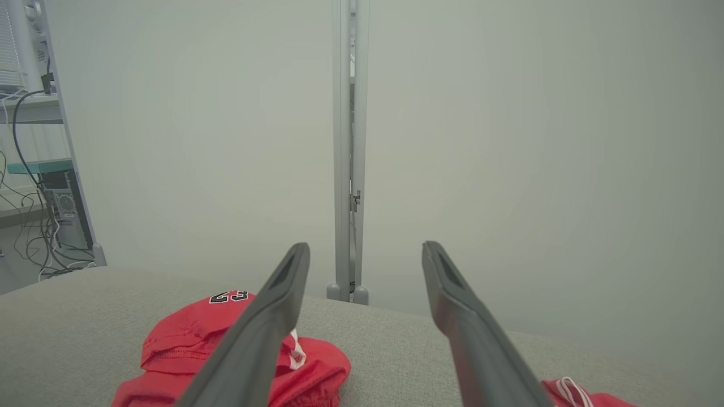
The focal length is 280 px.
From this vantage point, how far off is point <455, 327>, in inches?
about 3 inches
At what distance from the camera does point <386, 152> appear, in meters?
about 0.65 meters
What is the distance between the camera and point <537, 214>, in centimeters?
about 58 centimeters
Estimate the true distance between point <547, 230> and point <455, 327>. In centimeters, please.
about 62 centimeters
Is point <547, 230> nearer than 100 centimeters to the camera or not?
yes
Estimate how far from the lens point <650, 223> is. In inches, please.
about 20 inches
